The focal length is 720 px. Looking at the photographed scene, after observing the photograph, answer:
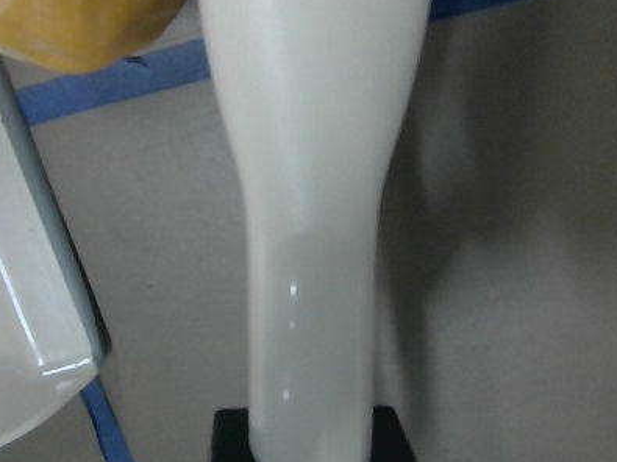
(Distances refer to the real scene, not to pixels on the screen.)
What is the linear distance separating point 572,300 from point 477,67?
0.064m

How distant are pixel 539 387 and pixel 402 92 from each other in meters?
0.105

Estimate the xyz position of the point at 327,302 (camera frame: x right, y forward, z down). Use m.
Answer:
(0.003, 0.128, 0.012)

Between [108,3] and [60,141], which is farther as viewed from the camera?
[60,141]

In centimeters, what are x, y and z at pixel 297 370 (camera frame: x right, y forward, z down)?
(-0.2, 13.0, 2.5)

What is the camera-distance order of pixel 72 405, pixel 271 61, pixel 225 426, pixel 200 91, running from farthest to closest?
pixel 72 405, pixel 200 91, pixel 225 426, pixel 271 61

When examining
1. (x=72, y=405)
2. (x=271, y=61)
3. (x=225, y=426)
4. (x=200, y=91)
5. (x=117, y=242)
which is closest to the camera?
(x=271, y=61)

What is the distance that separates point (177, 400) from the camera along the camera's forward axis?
218mm

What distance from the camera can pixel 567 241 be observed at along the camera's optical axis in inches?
6.99

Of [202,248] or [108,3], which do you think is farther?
[202,248]

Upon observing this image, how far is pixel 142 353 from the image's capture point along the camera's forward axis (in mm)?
212

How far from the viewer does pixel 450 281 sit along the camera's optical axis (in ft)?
0.614

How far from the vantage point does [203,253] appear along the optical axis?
0.194 m

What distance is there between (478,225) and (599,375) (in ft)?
0.169

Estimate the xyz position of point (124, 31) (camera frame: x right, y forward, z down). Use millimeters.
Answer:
(-33, 127, -36)

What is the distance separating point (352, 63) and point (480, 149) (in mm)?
63

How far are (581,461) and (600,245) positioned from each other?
0.213 ft

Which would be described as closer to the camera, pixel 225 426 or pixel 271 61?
pixel 271 61

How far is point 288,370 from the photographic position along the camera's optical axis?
13.0cm

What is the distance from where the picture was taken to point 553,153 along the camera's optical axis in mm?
169

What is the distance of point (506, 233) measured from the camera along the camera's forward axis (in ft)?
0.588

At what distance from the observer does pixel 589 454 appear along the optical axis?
0.666 ft
